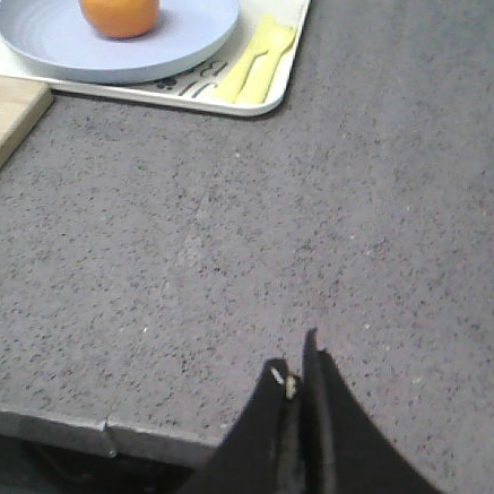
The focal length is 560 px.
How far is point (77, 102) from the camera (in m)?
0.484
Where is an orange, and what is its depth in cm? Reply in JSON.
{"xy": [120, 11], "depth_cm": 50.8}
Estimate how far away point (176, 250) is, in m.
0.376
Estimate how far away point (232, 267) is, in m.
0.368
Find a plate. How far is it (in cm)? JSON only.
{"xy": [42, 25], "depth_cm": 55.8}
